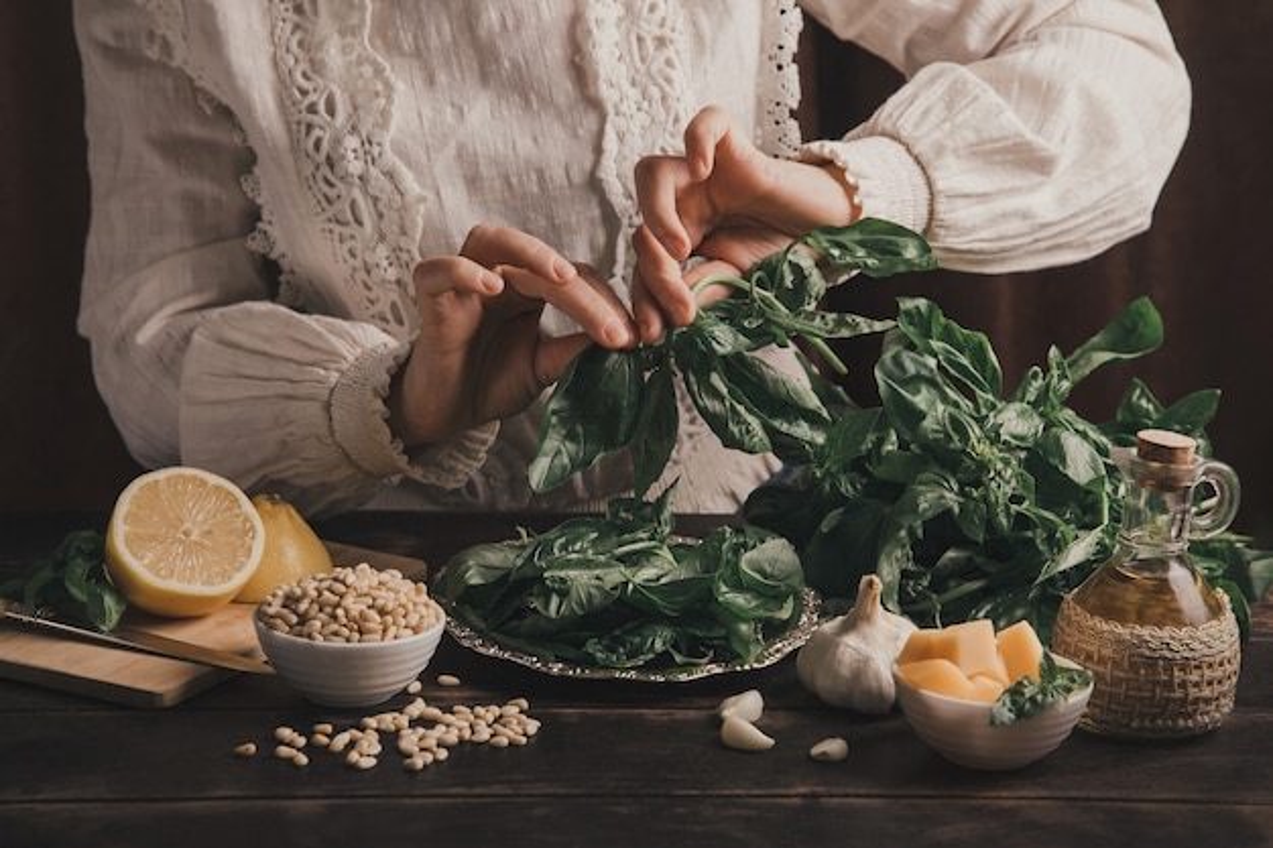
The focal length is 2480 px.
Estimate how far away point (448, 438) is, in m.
1.420
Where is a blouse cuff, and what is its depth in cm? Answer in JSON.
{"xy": [381, 440], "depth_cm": 140.6}
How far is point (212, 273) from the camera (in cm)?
155.1
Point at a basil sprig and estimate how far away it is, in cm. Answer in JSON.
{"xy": [724, 365], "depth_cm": 125.4}
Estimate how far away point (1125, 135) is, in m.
1.465
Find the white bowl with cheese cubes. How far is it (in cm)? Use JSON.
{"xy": [977, 684], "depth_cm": 109.7}
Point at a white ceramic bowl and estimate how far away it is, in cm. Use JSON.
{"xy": [981, 735], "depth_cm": 107.9}
